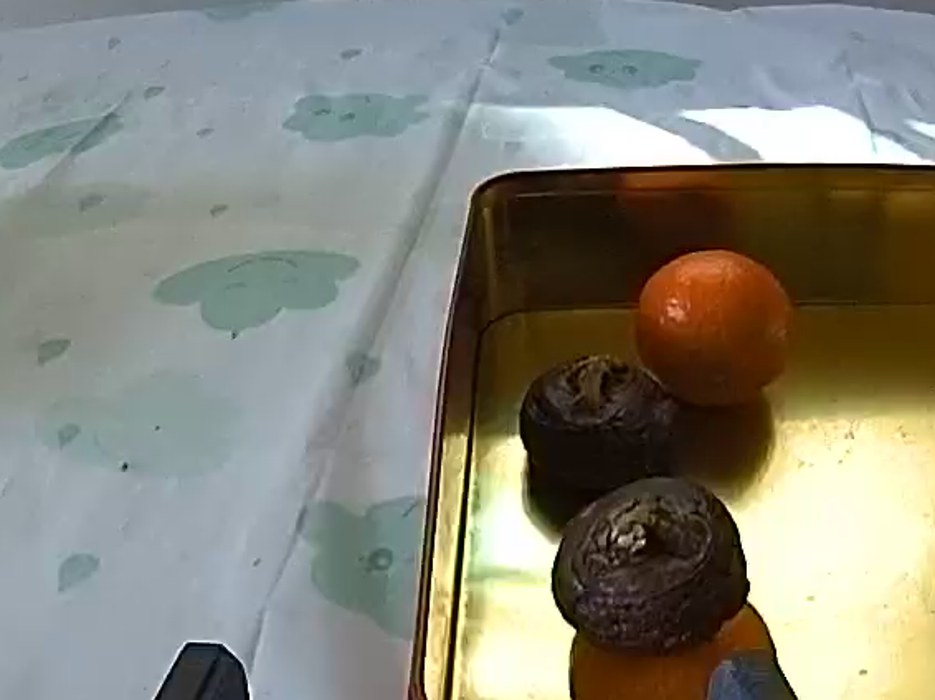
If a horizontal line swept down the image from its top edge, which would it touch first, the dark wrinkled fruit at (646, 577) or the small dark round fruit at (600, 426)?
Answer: The small dark round fruit.
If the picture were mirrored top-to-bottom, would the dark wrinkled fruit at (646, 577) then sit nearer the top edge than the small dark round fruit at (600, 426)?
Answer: Yes.
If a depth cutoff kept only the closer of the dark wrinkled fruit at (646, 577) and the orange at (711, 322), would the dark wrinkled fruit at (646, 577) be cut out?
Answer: No.
